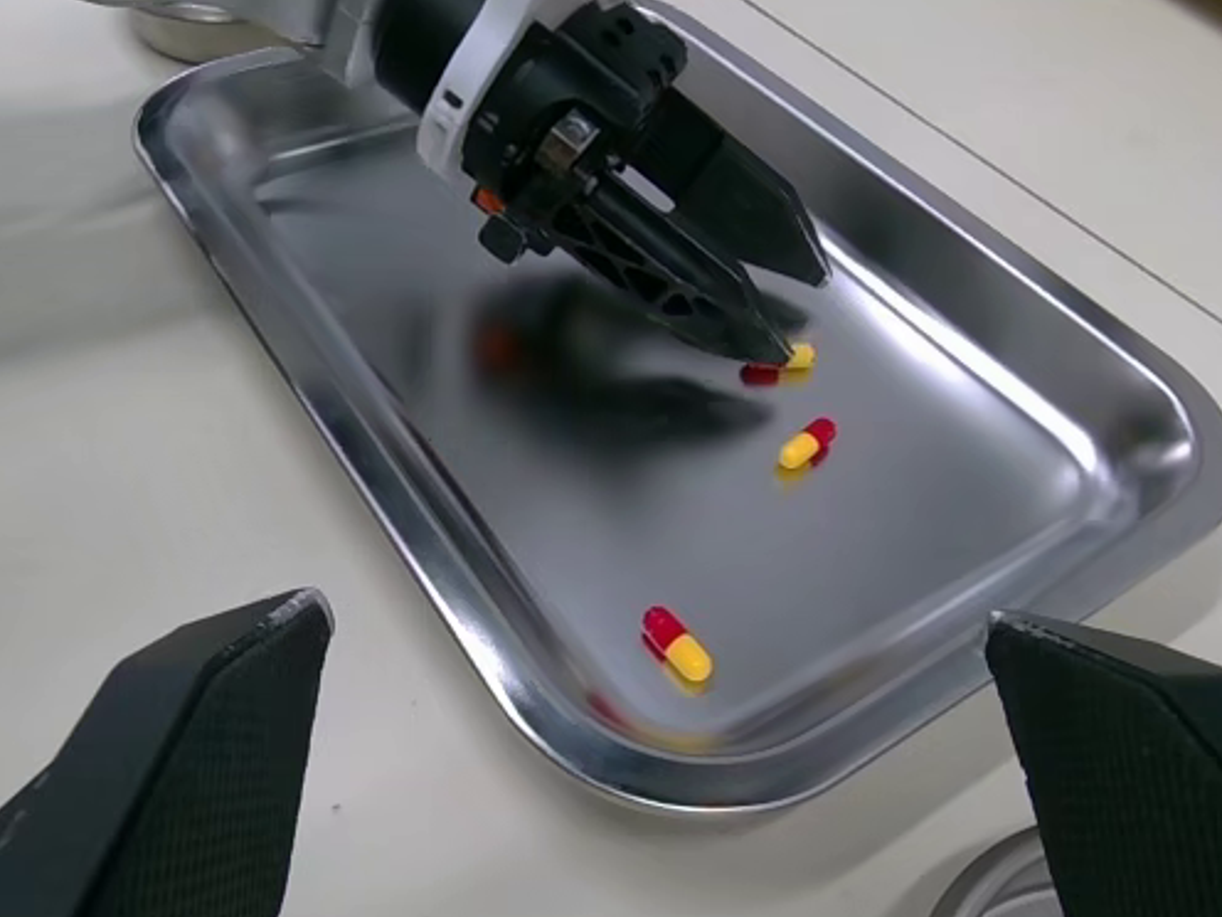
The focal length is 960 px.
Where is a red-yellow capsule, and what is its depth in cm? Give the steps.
Pixel: (666, 632)
Opposite edges: (645, 613), (708, 676)
Size in pixels = √((708 - 645)² + (676 - 613)²) = 89 px
Physical size ≈ 2.2 cm
Distance = focal length × physical size / size in pixels = 960 × 2.2 / 89 = 23.7 cm
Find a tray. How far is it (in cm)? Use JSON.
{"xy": [1026, 459], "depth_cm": 27.2}
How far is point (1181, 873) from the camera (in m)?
0.071
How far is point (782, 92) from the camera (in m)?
0.334
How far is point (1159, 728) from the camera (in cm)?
7.4
